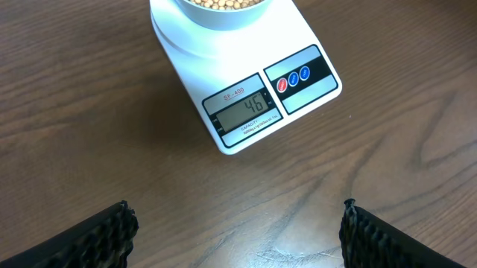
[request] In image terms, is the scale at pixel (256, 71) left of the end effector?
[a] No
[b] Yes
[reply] [a] No
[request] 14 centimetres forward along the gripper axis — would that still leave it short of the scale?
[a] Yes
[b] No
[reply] [a] Yes
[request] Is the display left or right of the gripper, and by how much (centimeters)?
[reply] 1.1 centimetres to the right
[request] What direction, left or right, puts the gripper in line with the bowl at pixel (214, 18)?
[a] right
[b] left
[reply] [b] left
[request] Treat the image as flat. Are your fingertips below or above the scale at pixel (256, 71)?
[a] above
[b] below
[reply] [b] below
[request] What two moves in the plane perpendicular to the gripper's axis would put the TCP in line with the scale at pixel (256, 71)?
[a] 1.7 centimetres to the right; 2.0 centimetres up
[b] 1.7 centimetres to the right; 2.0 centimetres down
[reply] [a] 1.7 centimetres to the right; 2.0 centimetres up
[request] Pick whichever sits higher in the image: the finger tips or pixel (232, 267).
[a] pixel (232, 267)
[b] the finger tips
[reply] [b] the finger tips
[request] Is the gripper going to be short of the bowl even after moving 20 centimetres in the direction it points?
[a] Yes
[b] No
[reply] [b] No
